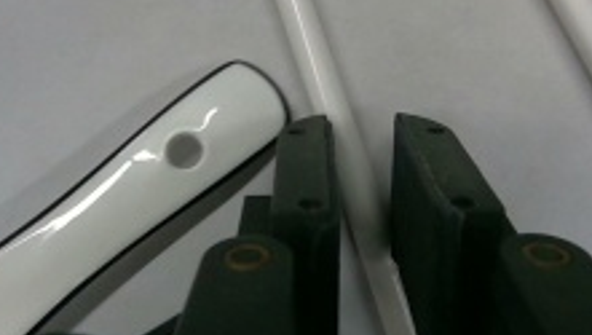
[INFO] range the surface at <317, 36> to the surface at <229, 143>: 2.7 cm
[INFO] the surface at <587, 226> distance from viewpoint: 11.2 cm
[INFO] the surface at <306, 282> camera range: 7.3 cm
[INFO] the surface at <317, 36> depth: 11.0 cm
